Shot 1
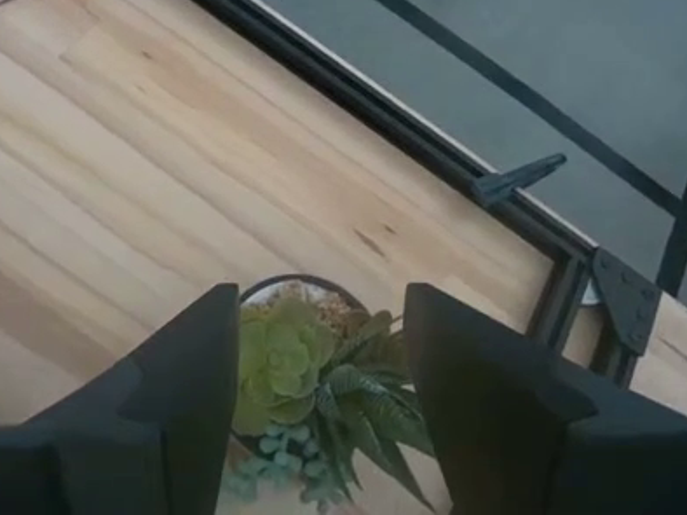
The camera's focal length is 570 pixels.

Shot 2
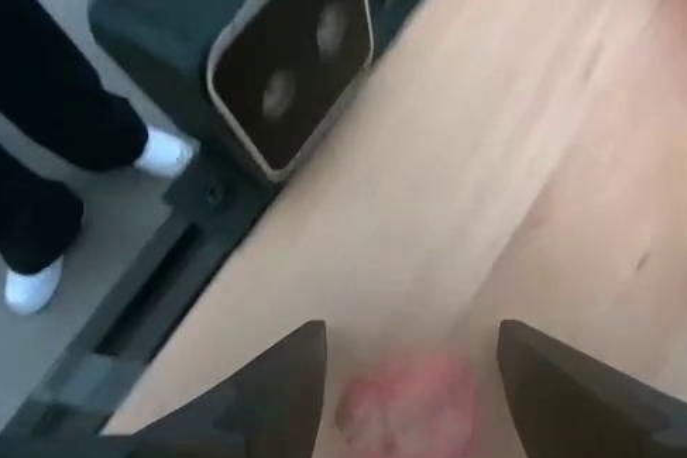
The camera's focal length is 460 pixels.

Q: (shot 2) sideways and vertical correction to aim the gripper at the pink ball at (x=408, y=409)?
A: left 0.3 cm / down 1.6 cm
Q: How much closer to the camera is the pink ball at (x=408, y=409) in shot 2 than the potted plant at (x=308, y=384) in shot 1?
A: 17.6 cm
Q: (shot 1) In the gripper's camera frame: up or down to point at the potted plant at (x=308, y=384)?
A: down
